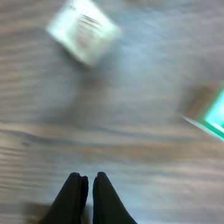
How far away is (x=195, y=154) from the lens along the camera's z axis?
17.1cm

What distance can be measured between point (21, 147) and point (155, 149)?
109 millimetres

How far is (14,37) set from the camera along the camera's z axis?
0.473 feet

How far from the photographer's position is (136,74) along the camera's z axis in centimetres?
15.7

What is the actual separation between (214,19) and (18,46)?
14.6cm

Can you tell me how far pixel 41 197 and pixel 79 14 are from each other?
146 mm

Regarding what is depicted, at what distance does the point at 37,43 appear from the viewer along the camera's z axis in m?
0.146

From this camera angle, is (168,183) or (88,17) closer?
(88,17)

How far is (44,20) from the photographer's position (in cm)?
14.5

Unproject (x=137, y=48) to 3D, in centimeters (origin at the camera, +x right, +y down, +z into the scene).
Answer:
(1.9, -4.7, 15.4)

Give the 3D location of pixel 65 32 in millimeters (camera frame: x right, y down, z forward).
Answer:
(-28, -48, 119)

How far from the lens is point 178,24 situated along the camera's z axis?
15.4 centimetres

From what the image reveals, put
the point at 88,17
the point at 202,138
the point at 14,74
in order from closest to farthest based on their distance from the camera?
1. the point at 88,17
2. the point at 14,74
3. the point at 202,138

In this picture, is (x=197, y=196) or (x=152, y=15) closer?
(x=152, y=15)

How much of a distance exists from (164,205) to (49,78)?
141mm

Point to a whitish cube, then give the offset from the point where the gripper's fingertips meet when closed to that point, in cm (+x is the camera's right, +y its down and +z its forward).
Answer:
[83,31], offset (-0.2, -8.2, 2.6)

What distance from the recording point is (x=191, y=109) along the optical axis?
164 mm

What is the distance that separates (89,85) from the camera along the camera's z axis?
6.10 inches
